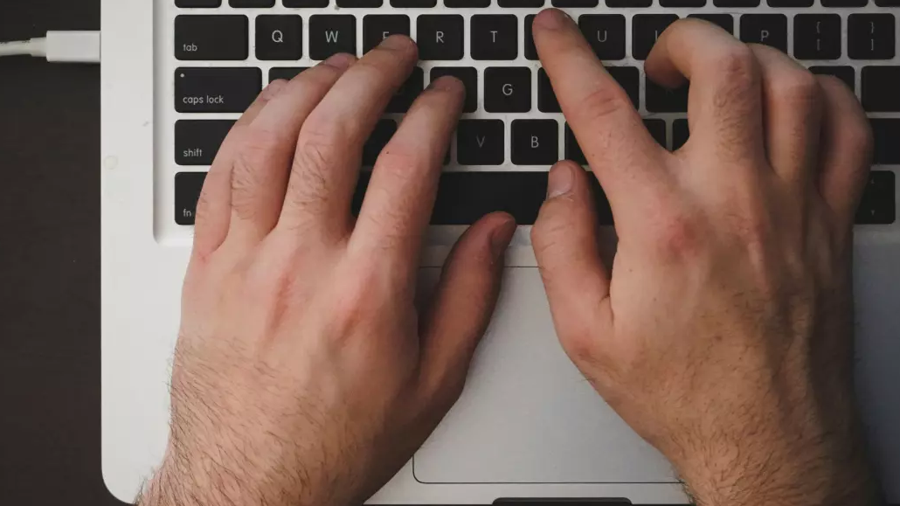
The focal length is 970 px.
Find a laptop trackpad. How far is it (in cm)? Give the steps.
Position in the image: (532, 410)
Opposite edges: (427, 280), (668, 481)
Apparent size = √((668 - 427)² + (481 - 280)²) = 314 px
True size ≈ 11.2 cm
Distance from the camera = focal length × true size / apparent size = 970 × 11.2 / 314 = 34.6 cm
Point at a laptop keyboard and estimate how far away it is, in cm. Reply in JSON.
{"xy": [614, 7], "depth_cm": 34.0}
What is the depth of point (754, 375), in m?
0.329
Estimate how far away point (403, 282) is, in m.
0.325
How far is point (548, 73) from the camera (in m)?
0.332
